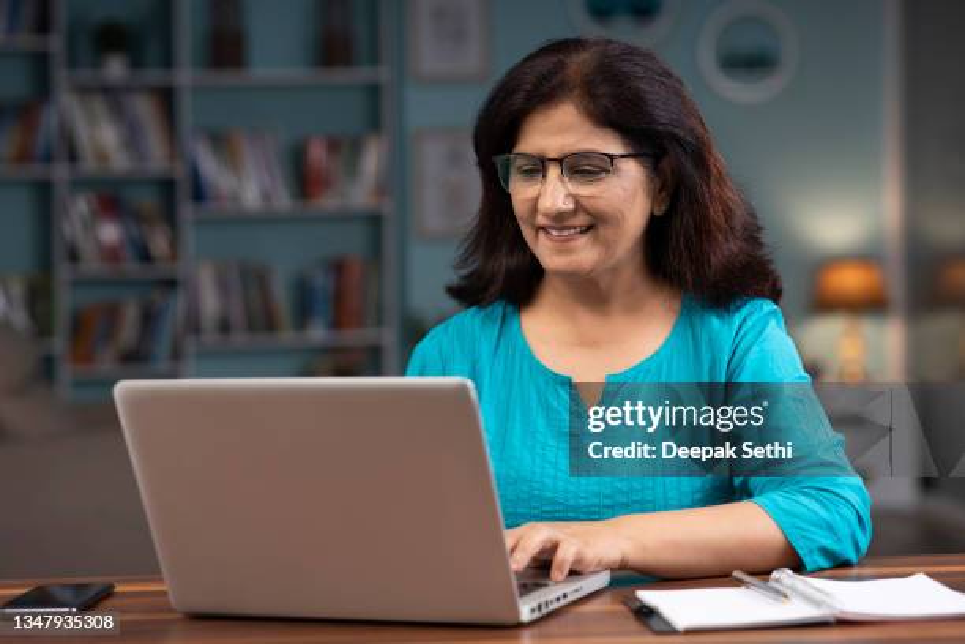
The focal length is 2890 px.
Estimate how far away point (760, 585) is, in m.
3.007
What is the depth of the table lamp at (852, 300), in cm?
882.6
